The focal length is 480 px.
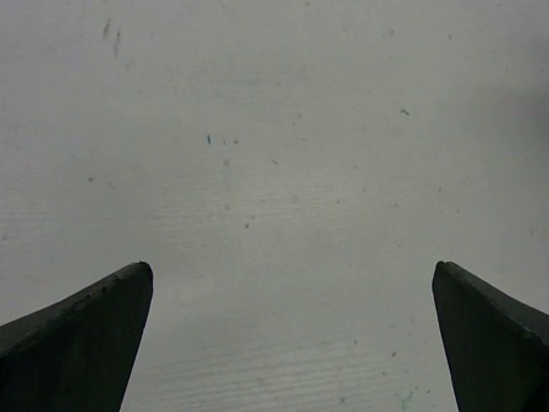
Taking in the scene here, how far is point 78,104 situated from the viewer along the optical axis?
30.8 centimetres

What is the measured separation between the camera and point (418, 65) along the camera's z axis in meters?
0.385

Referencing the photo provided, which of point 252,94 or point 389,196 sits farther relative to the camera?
point 389,196

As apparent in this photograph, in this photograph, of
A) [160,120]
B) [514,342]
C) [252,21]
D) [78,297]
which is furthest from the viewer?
[252,21]

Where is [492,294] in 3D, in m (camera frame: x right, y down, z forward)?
(0.051, 0.021, 0.108)

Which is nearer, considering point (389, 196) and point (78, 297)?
point (78, 297)

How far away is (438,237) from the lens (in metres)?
0.371

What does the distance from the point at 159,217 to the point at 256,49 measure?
5.44 inches

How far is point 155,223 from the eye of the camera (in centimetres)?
31.3

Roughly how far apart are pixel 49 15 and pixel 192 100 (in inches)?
3.97

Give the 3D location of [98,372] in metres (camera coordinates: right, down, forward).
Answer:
(-0.040, 0.038, 0.114)

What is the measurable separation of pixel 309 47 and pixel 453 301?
0.278 metres

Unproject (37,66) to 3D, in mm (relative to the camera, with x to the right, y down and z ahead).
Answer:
(-145, -86, 304)

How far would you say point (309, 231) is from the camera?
34.2cm

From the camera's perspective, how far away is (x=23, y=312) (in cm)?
28.7

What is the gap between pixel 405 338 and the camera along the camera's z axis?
1.158 feet

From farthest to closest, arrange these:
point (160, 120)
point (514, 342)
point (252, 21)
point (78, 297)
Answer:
point (252, 21), point (160, 120), point (78, 297), point (514, 342)

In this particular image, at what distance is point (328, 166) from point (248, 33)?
0.113 metres

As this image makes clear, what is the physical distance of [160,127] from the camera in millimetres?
321

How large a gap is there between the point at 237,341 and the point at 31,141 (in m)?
0.177

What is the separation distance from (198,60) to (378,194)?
16.3cm

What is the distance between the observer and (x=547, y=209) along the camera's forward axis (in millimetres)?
408

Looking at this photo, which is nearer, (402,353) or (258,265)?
(258,265)
